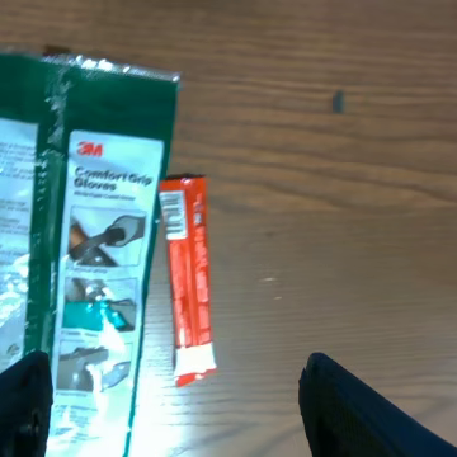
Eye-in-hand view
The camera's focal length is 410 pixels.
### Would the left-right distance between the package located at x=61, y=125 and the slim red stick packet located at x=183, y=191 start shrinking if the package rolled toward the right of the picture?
Yes.

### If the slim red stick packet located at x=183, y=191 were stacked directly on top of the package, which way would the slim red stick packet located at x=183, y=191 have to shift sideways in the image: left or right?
Left.

